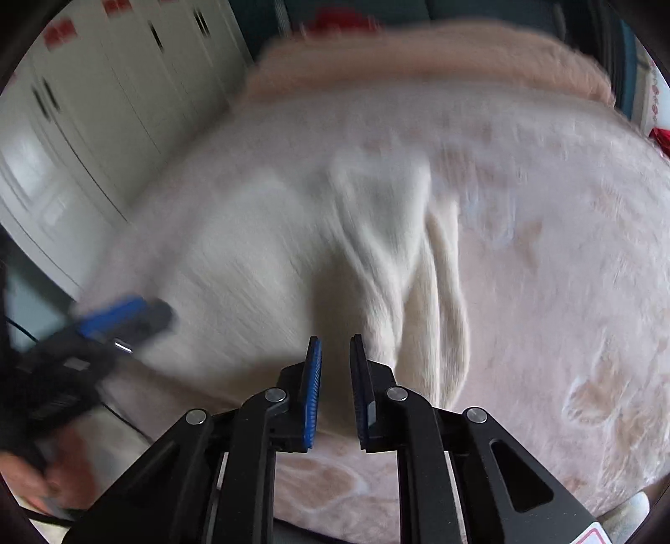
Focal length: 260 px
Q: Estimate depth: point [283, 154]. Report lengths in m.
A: approx. 0.50 m
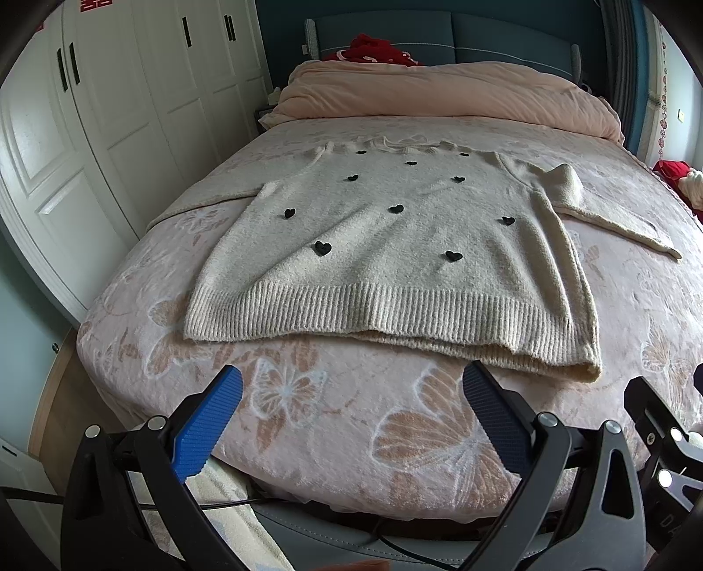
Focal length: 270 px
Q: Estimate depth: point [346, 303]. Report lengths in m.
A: approx. 0.25 m
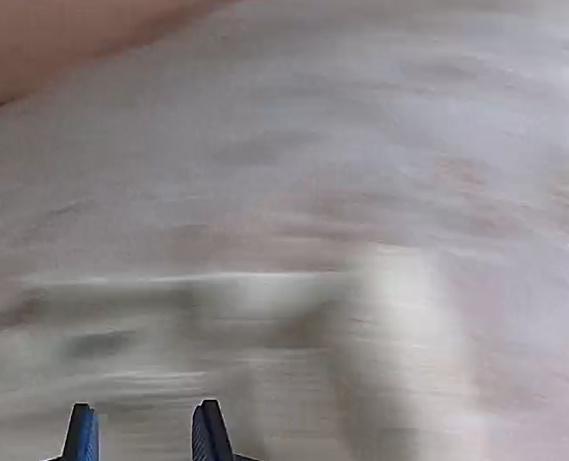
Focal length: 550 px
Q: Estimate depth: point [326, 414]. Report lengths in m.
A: approx. 0.23 m
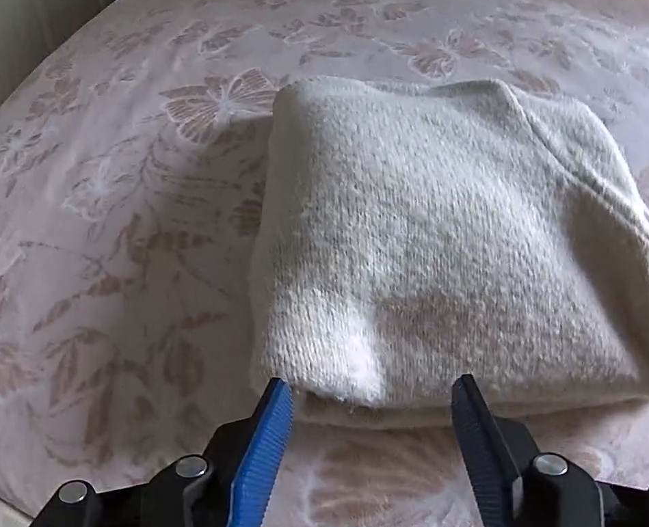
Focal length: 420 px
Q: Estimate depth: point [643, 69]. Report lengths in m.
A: approx. 0.47 m
